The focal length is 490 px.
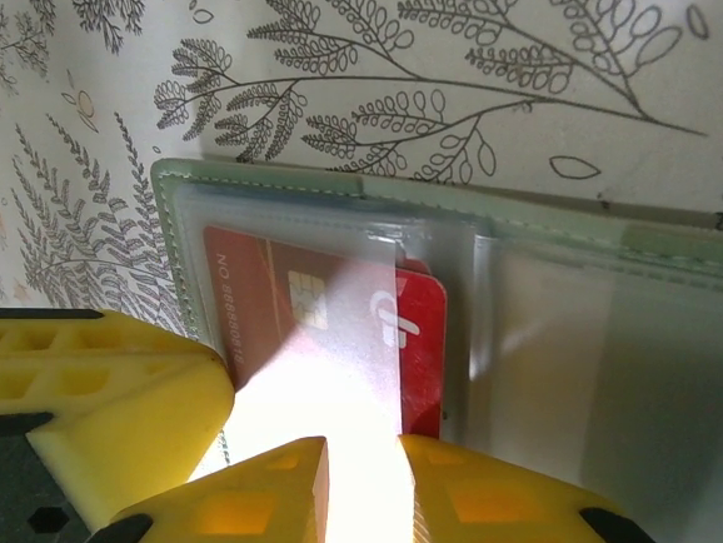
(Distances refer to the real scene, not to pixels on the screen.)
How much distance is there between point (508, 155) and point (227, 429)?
116 mm

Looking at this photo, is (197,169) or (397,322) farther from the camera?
(197,169)

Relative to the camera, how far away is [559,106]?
6.5 centimetres

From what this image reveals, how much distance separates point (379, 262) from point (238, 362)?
5.8 cm

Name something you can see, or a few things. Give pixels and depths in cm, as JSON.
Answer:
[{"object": "red card", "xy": [268, 292], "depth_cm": 10.1}]

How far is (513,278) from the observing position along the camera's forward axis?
0.072m

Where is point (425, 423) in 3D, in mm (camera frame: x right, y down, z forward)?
(12, 27, 88)

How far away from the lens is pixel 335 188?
9.2 cm

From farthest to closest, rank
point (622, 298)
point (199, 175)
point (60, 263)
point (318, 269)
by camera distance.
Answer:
point (60, 263) > point (199, 175) > point (318, 269) > point (622, 298)

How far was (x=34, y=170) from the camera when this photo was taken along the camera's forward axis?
0.177 meters

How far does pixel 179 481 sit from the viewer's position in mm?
105

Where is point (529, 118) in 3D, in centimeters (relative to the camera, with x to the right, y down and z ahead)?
(2.3, -2.1, 6.7)

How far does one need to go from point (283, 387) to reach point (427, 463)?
46mm

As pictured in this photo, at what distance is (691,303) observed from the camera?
61mm

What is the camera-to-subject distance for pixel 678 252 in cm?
6.1

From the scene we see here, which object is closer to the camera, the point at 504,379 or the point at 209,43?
the point at 504,379

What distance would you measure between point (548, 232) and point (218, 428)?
3.43 inches

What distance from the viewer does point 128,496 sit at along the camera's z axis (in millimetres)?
93
